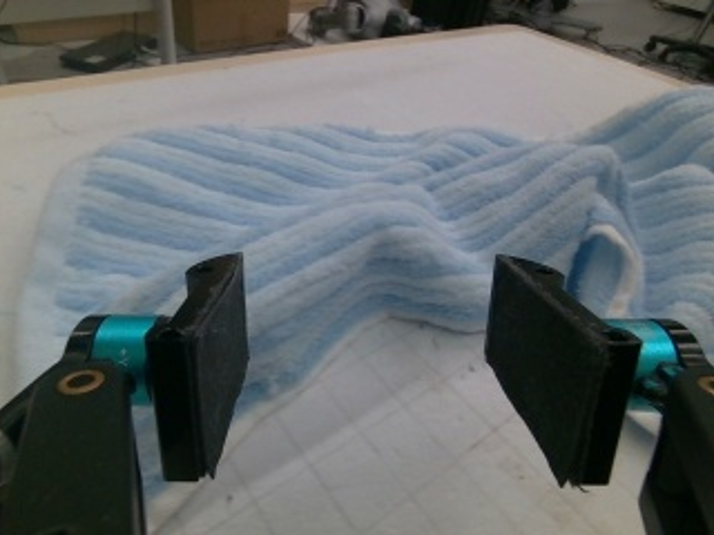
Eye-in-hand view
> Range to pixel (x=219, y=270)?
About 9.1 cm from the camera.
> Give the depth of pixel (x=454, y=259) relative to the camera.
I'd say 19.1 cm.
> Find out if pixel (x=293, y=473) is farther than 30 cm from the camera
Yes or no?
No
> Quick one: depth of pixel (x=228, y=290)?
It's 8.7 cm away.
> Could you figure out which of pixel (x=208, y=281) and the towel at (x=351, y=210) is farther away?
The towel at (x=351, y=210), I'd say.
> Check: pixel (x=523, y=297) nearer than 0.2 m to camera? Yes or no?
Yes
